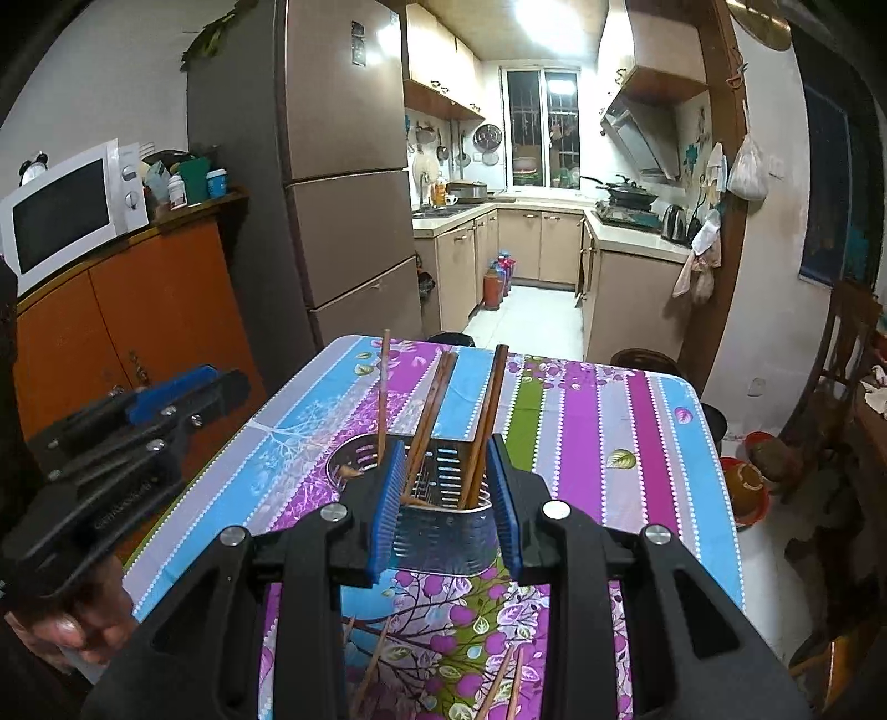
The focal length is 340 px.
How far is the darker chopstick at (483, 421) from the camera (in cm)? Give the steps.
Physical size ≈ 13.1 cm
Opposite edges: (466, 508), (500, 344)
Size in pixels = √((500 - 466)² + (508 - 344)²) = 167 px
Depth = focal length · physical size / size in pixels = 340 · 13.1 / 167 = 26.7 cm
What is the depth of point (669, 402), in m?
0.51
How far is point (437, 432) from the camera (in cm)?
49.8
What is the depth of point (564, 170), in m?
2.89
